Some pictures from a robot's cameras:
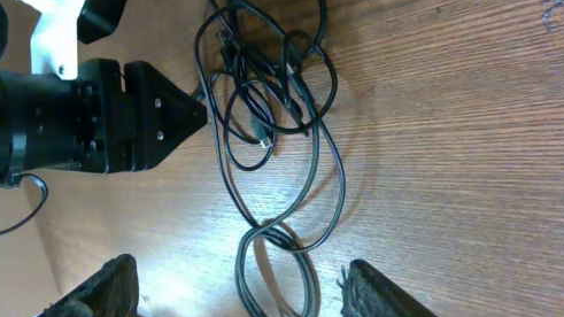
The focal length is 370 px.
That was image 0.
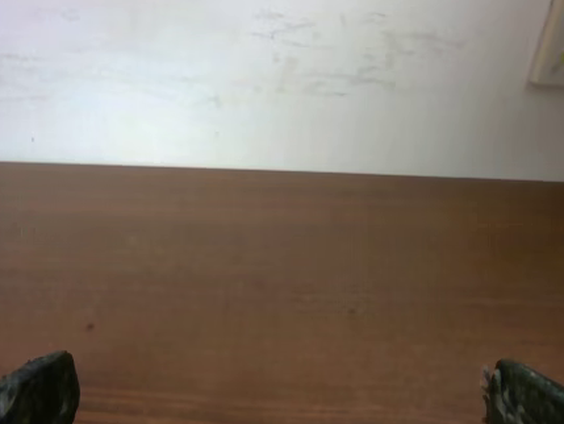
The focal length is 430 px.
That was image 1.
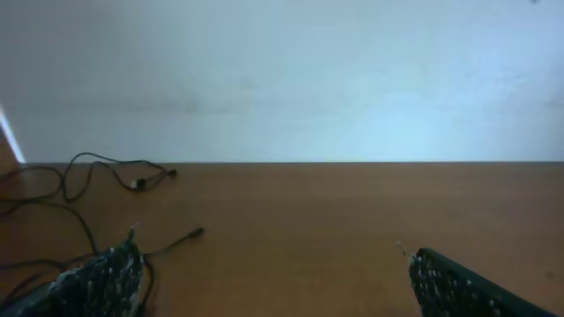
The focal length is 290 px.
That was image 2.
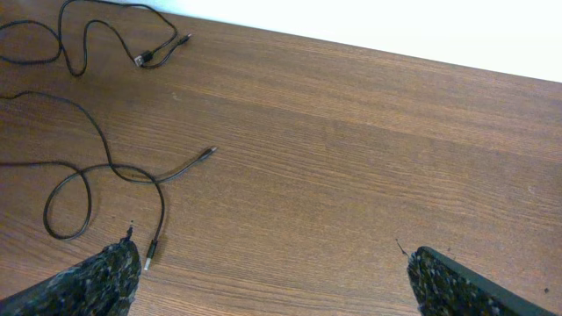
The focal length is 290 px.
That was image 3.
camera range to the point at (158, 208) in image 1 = 0.517 meters
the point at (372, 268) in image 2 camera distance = 0.361 meters
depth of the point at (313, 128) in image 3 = 0.423 meters
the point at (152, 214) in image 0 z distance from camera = 0.441 meters
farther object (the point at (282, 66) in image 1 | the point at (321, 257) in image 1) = the point at (282, 66) in image 1
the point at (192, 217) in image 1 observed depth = 0.497 meters
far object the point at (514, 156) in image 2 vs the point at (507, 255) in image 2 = the point at (514, 156) in image 2
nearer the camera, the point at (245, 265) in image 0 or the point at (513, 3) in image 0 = the point at (513, 3) in image 0
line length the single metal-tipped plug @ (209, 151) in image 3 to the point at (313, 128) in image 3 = 0.155 meters
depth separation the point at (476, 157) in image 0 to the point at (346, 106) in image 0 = 0.037 meters
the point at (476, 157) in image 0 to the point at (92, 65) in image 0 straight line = 0.211 meters
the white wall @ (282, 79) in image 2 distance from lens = 0.574 meters
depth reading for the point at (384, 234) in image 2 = 0.422 meters
